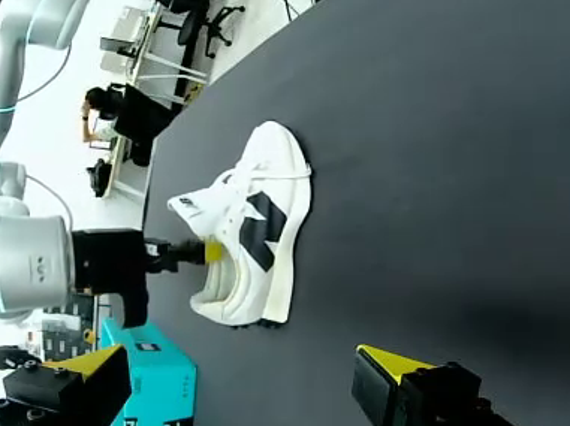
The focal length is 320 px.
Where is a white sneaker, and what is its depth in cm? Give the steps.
Pixel: (253, 210)
Endpoints: (239, 160), (239, 325)
Size in the image = 325 - 160 = 165 px
Real size ~ 21.7 cm
Depth = focal length * real size / size in the image = 320 * 21.7 / 165 = 42.1 cm
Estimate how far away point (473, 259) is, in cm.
21.8
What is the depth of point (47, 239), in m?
0.256
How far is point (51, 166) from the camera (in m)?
2.860
